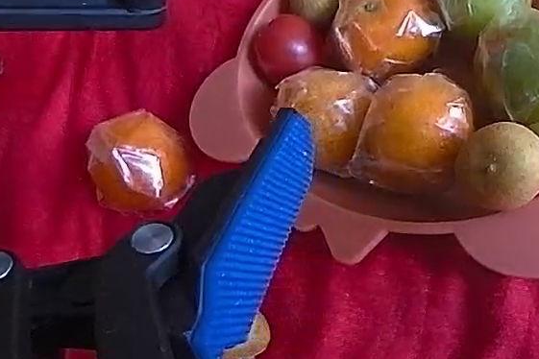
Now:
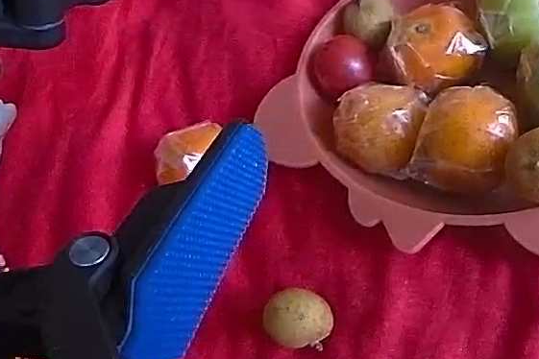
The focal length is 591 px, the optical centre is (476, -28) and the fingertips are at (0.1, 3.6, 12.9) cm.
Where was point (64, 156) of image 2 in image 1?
[4, 147]
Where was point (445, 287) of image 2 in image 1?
[391, 301]
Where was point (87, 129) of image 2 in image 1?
[28, 117]
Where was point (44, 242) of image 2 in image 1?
out of view
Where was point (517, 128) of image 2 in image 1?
[472, 122]
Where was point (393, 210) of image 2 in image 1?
[332, 214]
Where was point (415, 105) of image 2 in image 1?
[360, 93]
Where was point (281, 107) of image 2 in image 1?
[219, 95]
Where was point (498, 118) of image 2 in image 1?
[449, 111]
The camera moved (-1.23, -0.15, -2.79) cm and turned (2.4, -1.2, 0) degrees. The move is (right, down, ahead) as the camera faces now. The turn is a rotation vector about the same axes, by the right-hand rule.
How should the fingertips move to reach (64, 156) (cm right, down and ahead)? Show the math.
Same point in image 1: (4, 147)
Lens distortion: too large to triangulate
Depth ~ 23.0 cm
Right of the camera ~ -20.4 cm
Down from the camera ~ 9.2 cm
From the fingertips = (right, down, depth) - fingertips = (-20.4, 9.2, 23.0) - (0.1, 3.6, 12.9) = (-20.5, 5.6, 10.1) cm
Between the fingers? no
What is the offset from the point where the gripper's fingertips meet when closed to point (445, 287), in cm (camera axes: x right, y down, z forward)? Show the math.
Same point in image 1: (391, 301)
Lens distortion: too large to triangulate
Depth ~ 18.5 cm
Right of the camera ~ -1.1 cm
Down from the camera ~ 11.0 cm
From the fingertips = (right, down, depth) - fingertips = (-1.1, 11.0, 18.5) - (0.1, 3.6, 12.9) = (-1.2, 7.4, 5.6) cm
Between the fingers? no
